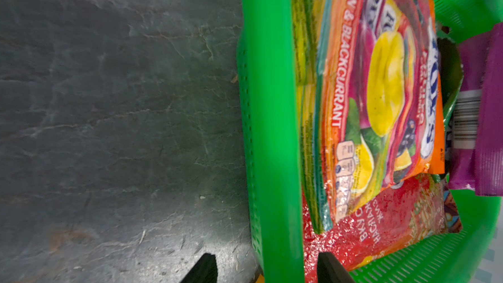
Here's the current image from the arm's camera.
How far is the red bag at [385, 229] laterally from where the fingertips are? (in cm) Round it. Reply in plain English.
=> The off-center distance of the red bag at [385, 229] from the gripper centerline is 10 cm to the right.
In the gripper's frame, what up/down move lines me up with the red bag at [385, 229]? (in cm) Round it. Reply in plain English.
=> In gripper coordinates, the vertical correction needed to align with the red bag at [385, 229] is 3 cm down.
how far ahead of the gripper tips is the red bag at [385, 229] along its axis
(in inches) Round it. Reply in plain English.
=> Along the gripper's pointing direction, the red bag at [385, 229] lies ahead of the fingertips by 2 in.
